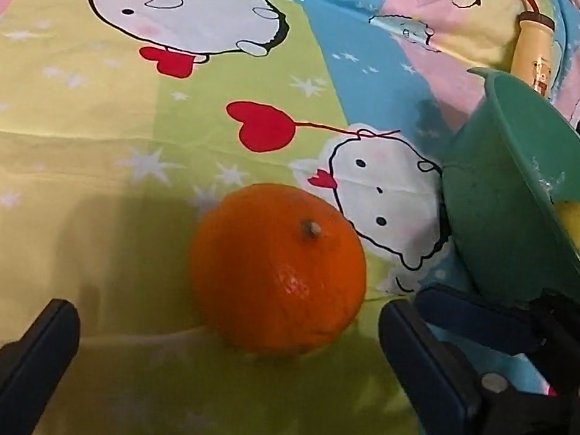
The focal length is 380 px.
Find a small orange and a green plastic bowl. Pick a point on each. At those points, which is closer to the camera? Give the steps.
Small orange: at (279, 266), depth ≈ 11.1 cm
Green plastic bowl: at (516, 160), depth ≈ 14.4 cm
Depths: 11.1 < 14.4
Closer to the camera: small orange
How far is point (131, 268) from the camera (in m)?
0.14
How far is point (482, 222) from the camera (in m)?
0.17
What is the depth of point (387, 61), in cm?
32.9
